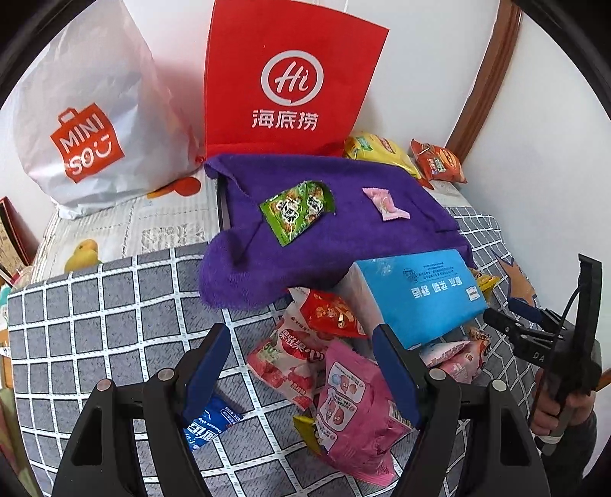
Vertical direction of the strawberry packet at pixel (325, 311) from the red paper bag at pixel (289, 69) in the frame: down
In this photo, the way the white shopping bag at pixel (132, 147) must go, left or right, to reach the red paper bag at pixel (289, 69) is right.
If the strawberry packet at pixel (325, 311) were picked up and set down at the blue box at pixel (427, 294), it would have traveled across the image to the right.
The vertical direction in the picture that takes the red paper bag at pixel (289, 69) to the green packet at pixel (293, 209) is down.
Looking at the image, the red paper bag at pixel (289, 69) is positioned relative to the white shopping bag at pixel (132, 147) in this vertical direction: up.
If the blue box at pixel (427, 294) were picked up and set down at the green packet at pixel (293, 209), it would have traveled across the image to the left.
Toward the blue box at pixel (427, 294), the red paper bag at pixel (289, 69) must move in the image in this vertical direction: down.
